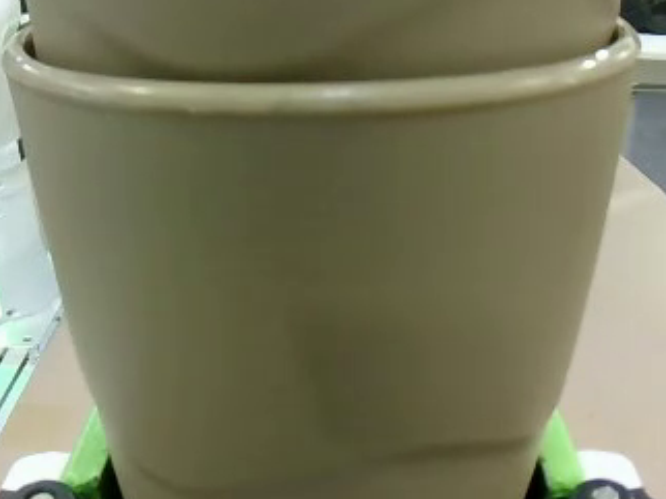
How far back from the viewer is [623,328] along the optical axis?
0.546 m

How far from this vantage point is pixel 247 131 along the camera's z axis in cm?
5.9

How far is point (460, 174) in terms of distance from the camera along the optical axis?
62mm

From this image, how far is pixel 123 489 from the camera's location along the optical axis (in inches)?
3.92

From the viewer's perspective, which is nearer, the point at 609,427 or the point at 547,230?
the point at 547,230

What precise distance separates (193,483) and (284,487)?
0.038ft

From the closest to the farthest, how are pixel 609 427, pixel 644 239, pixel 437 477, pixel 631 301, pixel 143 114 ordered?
pixel 143 114 < pixel 437 477 < pixel 609 427 < pixel 631 301 < pixel 644 239

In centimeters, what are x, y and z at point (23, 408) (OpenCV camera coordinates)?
(-20.5, 11.0, 46.1)

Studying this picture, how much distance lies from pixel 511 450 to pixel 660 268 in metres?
0.608

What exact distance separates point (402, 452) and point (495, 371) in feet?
0.045

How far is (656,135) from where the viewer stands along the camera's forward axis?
4.195m

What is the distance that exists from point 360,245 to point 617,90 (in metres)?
0.029

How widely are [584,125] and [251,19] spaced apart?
0.105 feet

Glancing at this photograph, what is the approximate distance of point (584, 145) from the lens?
0.067 m

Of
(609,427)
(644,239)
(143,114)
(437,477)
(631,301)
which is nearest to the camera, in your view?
(143,114)

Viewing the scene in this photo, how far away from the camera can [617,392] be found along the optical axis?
1.563 feet

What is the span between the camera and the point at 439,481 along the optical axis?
85mm

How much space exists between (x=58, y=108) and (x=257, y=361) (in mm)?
31

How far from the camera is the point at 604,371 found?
19.63 inches

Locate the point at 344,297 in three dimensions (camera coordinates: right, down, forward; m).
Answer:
(0.001, 0.004, 0.068)

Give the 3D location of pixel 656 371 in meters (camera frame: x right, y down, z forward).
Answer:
(0.231, 0.090, 0.493)

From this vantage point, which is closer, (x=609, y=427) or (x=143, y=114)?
(x=143, y=114)
